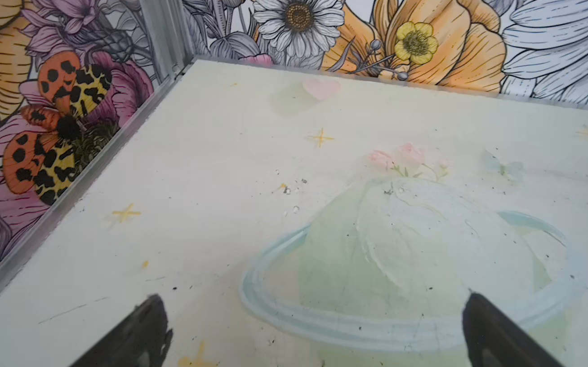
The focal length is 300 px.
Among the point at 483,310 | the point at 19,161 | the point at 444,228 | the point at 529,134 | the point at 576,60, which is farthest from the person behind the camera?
the point at 576,60

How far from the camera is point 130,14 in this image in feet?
1.272

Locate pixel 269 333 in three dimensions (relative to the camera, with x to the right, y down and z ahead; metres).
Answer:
(-0.015, 0.092, 0.218)

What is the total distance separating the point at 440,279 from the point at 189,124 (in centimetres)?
29.1

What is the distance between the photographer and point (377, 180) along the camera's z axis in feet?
0.971

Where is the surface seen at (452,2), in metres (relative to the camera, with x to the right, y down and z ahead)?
(0.203, -0.216, 0.348)

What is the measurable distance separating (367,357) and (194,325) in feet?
0.380

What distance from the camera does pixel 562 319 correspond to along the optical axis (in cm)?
21.6

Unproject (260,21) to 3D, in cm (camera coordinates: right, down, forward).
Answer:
(-4.8, -22.3, 42.5)

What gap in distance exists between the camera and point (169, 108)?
0.369 m

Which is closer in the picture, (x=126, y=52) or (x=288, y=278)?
(x=288, y=278)

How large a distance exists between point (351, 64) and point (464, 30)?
15.9 cm

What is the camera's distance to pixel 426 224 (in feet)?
0.872

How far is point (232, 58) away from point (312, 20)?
0.147m

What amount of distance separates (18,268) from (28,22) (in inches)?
7.73

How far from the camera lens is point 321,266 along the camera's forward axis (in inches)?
9.64

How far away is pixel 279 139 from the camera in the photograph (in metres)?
0.336

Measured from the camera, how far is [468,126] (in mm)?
346

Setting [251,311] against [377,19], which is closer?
[251,311]

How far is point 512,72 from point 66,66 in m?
0.551

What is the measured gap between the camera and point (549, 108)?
0.365 m

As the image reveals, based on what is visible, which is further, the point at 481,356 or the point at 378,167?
the point at 378,167

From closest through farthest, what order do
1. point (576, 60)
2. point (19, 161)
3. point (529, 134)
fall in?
point (19, 161) → point (529, 134) → point (576, 60)
